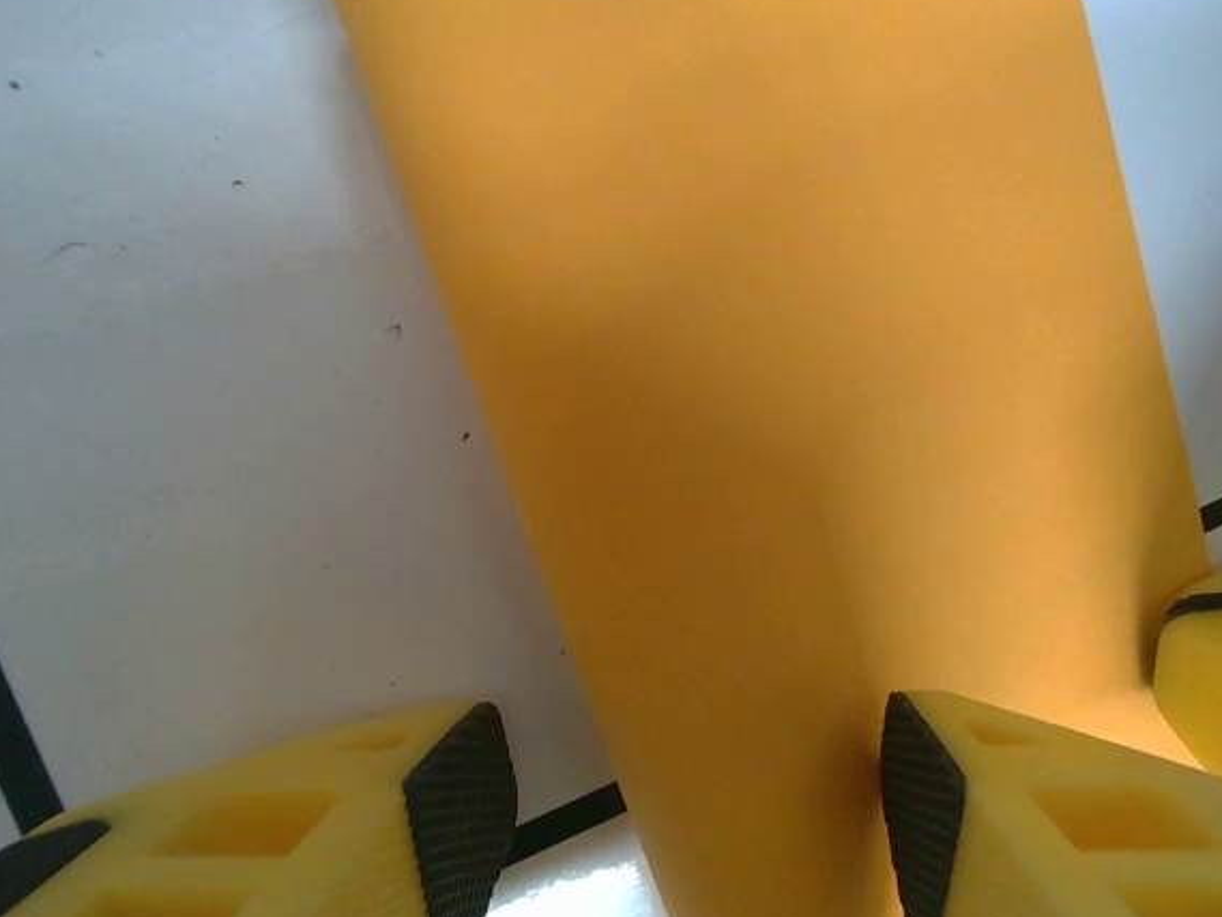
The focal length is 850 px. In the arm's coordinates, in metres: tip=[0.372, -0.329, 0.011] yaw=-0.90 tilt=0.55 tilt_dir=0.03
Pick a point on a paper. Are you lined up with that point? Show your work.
Paper: at (690, 812)
Where the gripper would land: (687, 728)
Gap right in the picture ≈ 0.001 m
Gap up in the picture ≈ -0.011 m
Picture right, in the arm's axes = (cos(yaw), sin(yaw)) = (cos(-0.90), sin(-0.90)) = (0.622, -0.783)
Picture up, in the arm's axes = (-sin(yaw), cos(yaw)) = (0.783, 0.622)
Move = gap right × picture right + gap up × picture up = 0.001 × (0.622, -0.783) + (-0.011) × (0.783, 0.622) = (-0.008, -0.008) m
Goal = tip + move = (0.372, -0.329) + (-0.008, -0.008) = (0.364, -0.337) m
Distance to move = √((-0.008)² + (-0.008)²) = 0.011 m
Lined up (within 0.02 m)? 0.011 < 0.02, so yes
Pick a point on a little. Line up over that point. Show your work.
Little: at (787, 372)
Where the gripper would land: (687, 728)
Gap right in the picture ≈ 0.012 m
Gap up in the picture ≈ 0.039 m
Picture right, in the arm's axes = (cos(yaw), sin(yaw)) = (cos(-0.90), sin(-0.90)) = (0.622, -0.783)
Picture up, in the arm's axes = (-sin(yaw), cos(yaw)) = (0.783, 0.622)
Move = gap right × picture right + gap up × picture up = 0.012 × (0.622, -0.783) + 0.039 × (0.783, 0.622) = (0.038, 0.015) m
Goal = tip + move = (0.372, -0.329) + (0.038, 0.015) = (0.410, -0.314) m
Distance to move = √(0.038² + 0.015²) = 0.041 m
Lined up already (within 0.02 m)? 0.041 ≥ 0.02, so no
